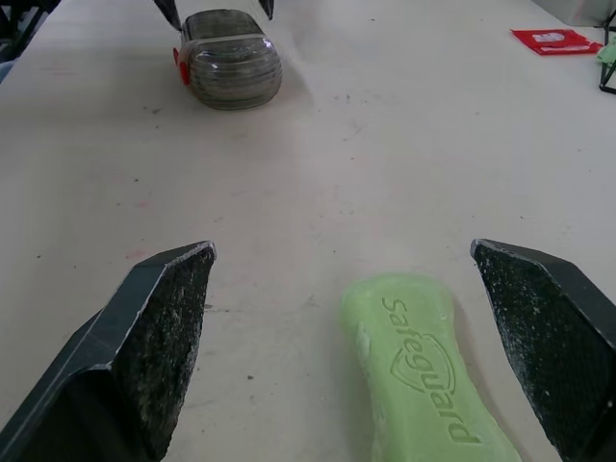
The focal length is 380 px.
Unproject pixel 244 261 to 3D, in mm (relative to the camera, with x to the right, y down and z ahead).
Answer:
(-33, 15, 190)

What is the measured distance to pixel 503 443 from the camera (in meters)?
0.117

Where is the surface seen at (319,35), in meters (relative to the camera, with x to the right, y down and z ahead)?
(0.010, -0.206, 0.394)

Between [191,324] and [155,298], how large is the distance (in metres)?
0.018

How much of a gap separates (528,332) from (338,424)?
0.087 meters

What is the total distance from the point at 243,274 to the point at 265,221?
0.037 m

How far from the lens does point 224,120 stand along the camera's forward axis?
0.901 ft

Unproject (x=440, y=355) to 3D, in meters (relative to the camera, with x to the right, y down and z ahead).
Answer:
(0.048, 0.046, 0.138)

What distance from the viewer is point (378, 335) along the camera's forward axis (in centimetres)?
14.5

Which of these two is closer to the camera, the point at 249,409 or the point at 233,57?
the point at 249,409

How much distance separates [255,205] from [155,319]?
152mm

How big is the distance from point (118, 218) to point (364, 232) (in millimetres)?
135

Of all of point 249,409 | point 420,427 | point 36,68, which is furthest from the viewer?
point 36,68

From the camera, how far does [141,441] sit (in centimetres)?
6.3

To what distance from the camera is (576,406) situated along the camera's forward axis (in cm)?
6.5

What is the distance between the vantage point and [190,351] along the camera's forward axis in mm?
82

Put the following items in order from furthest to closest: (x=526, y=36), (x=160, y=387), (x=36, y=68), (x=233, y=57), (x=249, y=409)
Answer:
1. (x=526, y=36)
2. (x=36, y=68)
3. (x=233, y=57)
4. (x=249, y=409)
5. (x=160, y=387)

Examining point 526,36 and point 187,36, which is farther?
point 526,36

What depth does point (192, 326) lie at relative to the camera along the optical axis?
86 millimetres

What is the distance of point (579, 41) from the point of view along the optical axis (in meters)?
0.402

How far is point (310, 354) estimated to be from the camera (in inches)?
6.24

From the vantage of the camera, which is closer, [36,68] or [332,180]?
[332,180]

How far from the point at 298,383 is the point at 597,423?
0.107 metres
